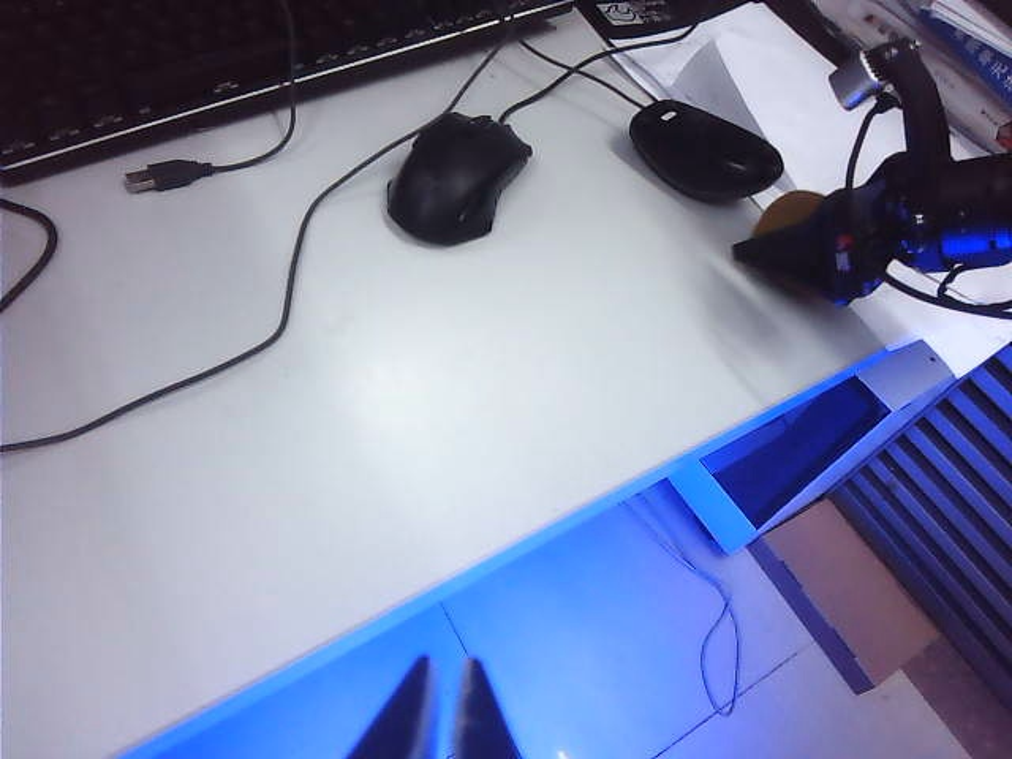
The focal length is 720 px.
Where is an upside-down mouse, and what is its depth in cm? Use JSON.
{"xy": [707, 146], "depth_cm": 48.1}
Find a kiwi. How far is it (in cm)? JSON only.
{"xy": [786, 214], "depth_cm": 44.3}
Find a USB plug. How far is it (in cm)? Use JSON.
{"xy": [166, 177], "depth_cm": 39.9}
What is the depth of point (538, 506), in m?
0.337
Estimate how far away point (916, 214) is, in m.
0.378
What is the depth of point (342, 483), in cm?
32.3
